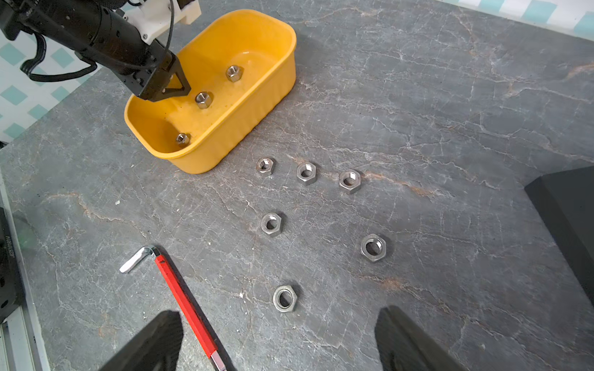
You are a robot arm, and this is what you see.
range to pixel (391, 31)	406 millimetres.
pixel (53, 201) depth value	368 millimetres.
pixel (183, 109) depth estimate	406 millimetres.
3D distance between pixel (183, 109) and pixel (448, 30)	427 millimetres.
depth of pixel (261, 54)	422 millimetres.
